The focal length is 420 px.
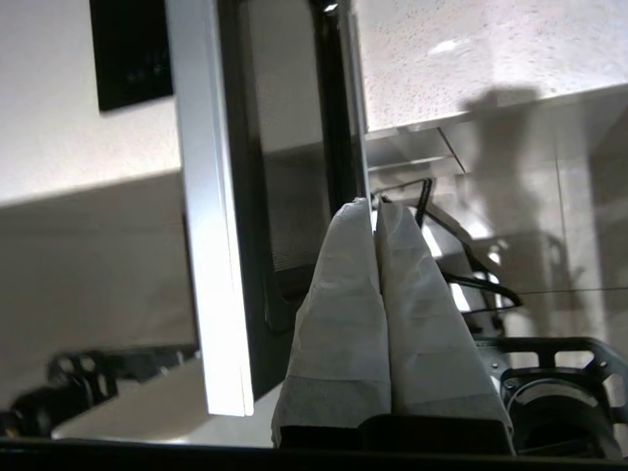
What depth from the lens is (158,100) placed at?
1.967ft

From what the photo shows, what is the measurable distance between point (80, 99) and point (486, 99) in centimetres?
59.2

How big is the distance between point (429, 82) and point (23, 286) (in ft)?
3.333

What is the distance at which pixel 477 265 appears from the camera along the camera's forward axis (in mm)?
1082

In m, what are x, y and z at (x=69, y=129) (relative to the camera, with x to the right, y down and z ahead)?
(-0.385, -0.167, 0.675)

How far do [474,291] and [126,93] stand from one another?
87.5cm

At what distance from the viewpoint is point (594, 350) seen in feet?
1.317

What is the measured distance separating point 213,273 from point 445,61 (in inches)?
14.10

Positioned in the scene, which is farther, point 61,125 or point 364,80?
point 61,125

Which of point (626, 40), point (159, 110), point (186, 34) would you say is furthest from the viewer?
point (159, 110)

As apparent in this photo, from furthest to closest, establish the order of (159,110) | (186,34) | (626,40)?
(159,110)
(626,40)
(186,34)

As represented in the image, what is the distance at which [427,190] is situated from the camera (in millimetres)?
1056

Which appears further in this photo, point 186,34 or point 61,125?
point 61,125

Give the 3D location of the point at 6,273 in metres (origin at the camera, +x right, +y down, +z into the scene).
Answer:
(-0.709, 0.088, 0.992)

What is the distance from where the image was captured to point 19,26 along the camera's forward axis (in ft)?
2.333

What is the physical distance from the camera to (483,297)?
1048 mm

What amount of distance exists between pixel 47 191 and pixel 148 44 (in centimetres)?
30.3

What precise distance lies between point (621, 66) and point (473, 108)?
5.44 inches

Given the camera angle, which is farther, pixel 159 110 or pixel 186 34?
pixel 159 110

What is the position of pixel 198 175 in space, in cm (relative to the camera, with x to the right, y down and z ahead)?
(-6.2, -3.2, 23.0)

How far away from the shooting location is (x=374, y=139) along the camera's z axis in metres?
0.489

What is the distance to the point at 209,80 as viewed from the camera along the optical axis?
227 millimetres

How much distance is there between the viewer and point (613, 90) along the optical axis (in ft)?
1.308
